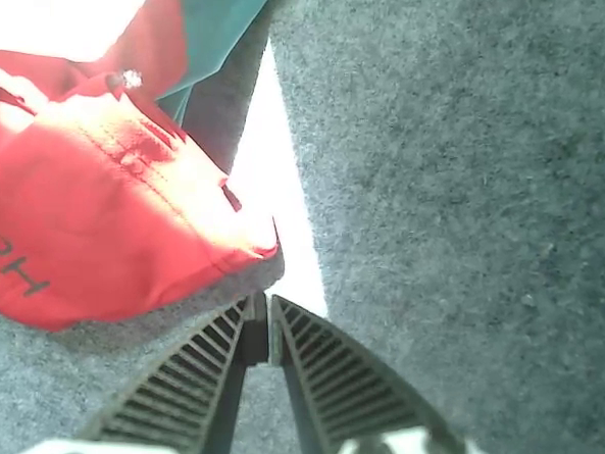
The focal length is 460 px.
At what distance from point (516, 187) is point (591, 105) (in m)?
0.050

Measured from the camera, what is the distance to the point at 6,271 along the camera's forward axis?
19.1 cm

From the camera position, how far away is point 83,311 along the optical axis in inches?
8.01

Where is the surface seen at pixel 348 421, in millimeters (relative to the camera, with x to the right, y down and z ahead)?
(8, 33, 79)

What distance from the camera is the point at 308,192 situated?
23.2cm

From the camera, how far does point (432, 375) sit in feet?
0.794

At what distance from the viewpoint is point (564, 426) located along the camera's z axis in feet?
0.799

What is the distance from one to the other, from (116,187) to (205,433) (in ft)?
0.389

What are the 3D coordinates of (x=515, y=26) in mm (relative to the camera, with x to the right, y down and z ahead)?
(99, -93, 217)

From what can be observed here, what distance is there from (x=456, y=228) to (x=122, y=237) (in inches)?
6.15

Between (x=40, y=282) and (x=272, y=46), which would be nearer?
(x=40, y=282)

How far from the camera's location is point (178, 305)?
244mm

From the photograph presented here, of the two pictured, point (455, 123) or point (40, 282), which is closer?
point (40, 282)

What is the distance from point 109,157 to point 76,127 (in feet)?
0.048

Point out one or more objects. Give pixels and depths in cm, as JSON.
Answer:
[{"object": "teal garment", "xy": [218, 14], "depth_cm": 19.7}, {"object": "crumpled red shirt", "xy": [92, 209], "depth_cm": 17.5}]

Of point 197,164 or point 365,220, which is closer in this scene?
point 197,164

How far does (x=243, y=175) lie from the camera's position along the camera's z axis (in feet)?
0.761

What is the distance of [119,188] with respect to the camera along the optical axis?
0.173m
